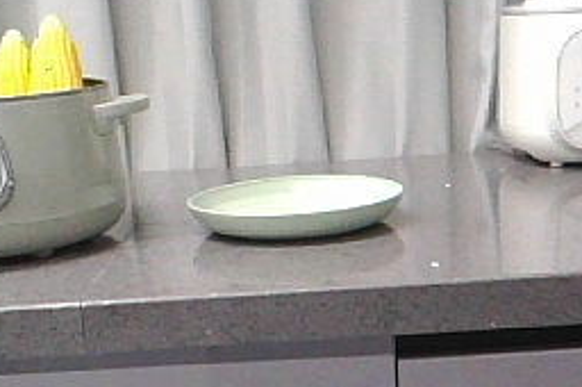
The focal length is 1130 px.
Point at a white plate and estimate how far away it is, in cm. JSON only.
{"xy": [287, 194], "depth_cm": 110.0}
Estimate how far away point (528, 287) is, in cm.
81.2
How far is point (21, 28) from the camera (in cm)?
136.8
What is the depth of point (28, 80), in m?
1.03
